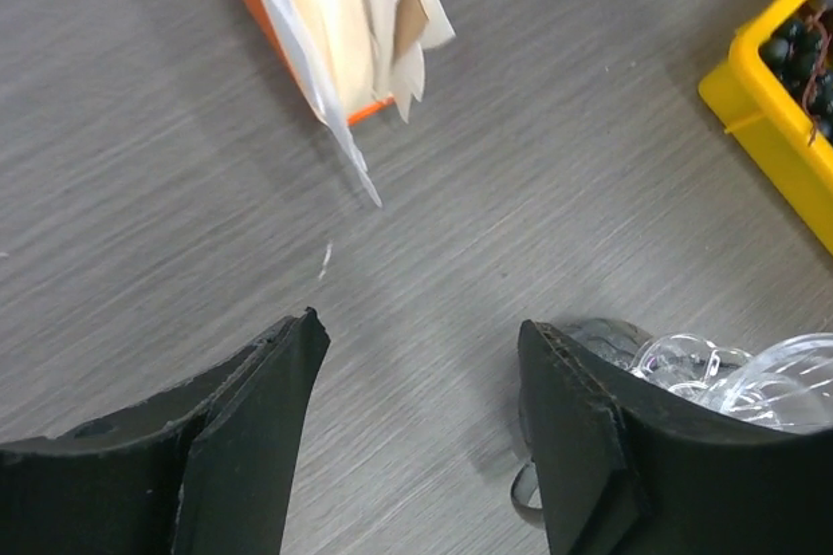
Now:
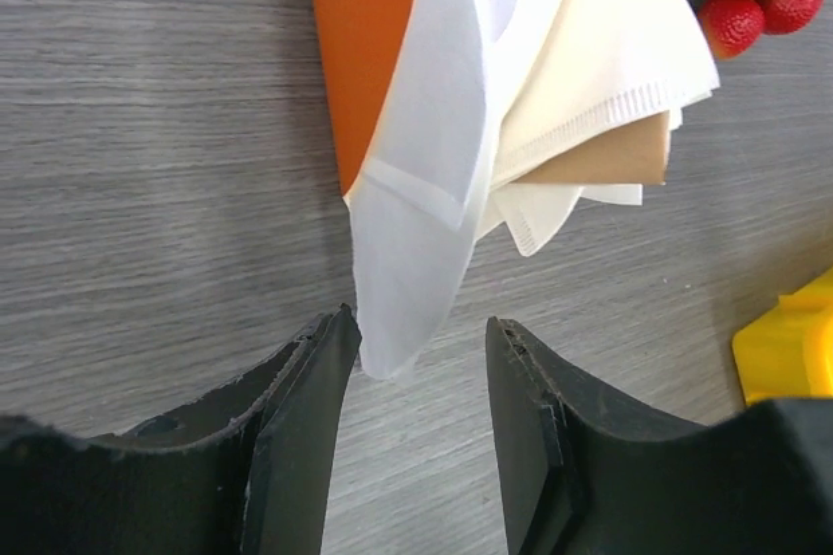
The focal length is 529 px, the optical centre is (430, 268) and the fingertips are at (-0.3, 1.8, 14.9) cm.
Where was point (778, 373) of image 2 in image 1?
[735, 98]
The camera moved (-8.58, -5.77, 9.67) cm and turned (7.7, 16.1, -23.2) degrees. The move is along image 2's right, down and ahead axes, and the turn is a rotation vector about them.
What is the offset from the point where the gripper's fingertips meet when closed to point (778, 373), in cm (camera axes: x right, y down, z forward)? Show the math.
Same point in image 1: (735, 98)
Lens distortion: small
With the camera's turn undone = (735, 98) rotated by (-7.7, -16.1, 23.2) degrees = (582, 275)
Disparity in x = 582 - 778 = -196 px
Pixels from centre = 582 - 430 = 152 px
Depth = (focal length * move right - pixels from centre * move ahead) / disparity = (529 * (-8.58) - 152 * 9.67) / (-196) = (-4538.82 - 1469.84) / (-196) = -6008.66 / (-196) = 30.7 cm
Right of the camera ≈ 20.5 cm
Down from the camera ≈ 6.2 cm
From the fingertips = (right, down, depth) - fingertips = (20.5, 6.2, 30.7) - (-0.3, 1.8, 14.9) = (20.8, 4.4, 15.8) cm
If I closed now, would that point be between the fingertips? no
